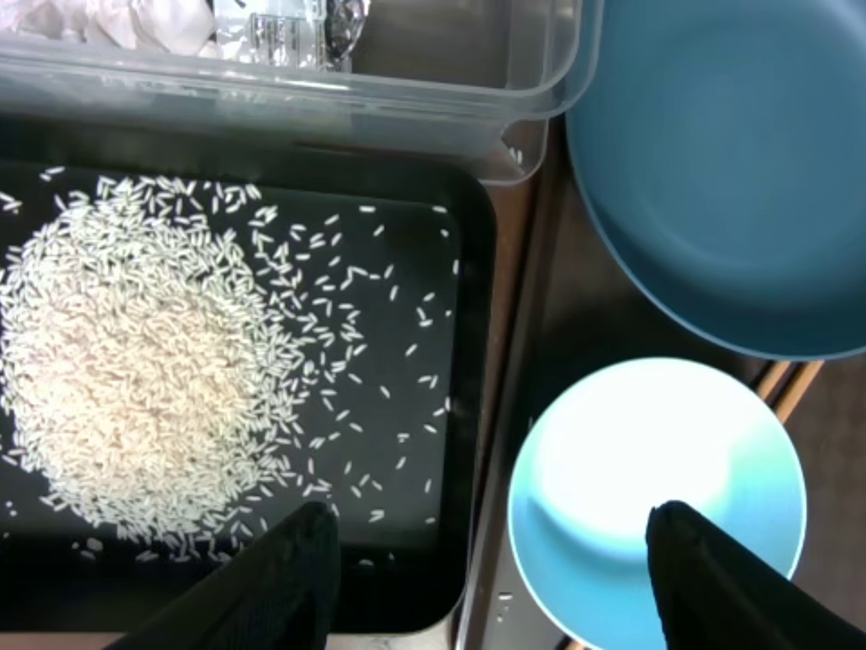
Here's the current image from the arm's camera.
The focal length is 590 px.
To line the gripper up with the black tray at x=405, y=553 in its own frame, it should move 0.039 m to the left and 0.142 m down.
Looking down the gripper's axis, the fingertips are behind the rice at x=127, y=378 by 0.141 m.
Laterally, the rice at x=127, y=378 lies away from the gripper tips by 0.154 m to the left.
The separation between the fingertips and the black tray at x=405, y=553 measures 0.195 m.
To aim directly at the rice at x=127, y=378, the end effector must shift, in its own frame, down.
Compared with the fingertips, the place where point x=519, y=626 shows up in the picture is lower.
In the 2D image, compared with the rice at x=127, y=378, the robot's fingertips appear lower.
